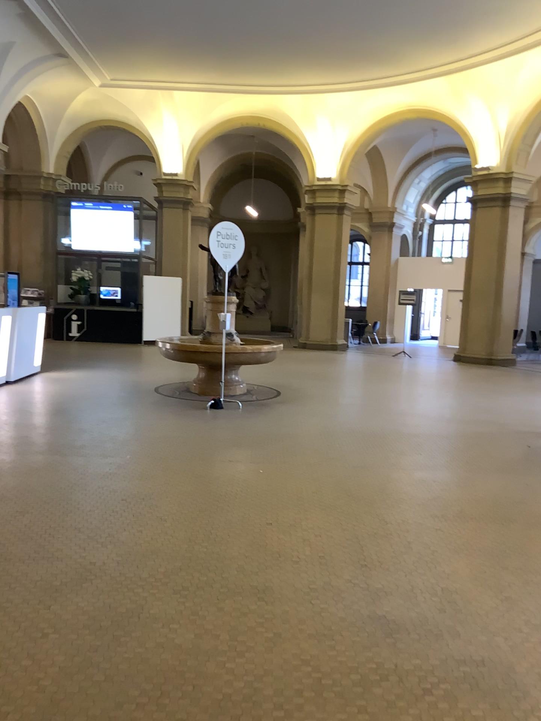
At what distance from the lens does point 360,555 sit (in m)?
3.56

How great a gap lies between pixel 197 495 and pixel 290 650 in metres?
1.96

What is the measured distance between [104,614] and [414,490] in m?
2.70

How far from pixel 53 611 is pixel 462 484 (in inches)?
130

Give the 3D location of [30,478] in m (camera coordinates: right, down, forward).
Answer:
(-1.83, 0.97, 4.58)

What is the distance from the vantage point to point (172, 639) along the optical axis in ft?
8.59

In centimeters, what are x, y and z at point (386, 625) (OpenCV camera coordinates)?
(55, 128, 281)

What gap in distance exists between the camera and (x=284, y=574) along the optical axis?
10.7 ft

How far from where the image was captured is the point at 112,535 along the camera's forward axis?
3672 millimetres

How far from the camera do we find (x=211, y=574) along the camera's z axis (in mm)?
3221

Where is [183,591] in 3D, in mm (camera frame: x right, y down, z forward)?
(-437, 1211, 3029)

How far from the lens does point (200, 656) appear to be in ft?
8.22

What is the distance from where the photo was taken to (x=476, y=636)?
2.76 meters

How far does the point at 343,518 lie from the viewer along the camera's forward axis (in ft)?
13.5

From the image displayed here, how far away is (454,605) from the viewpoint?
119 inches
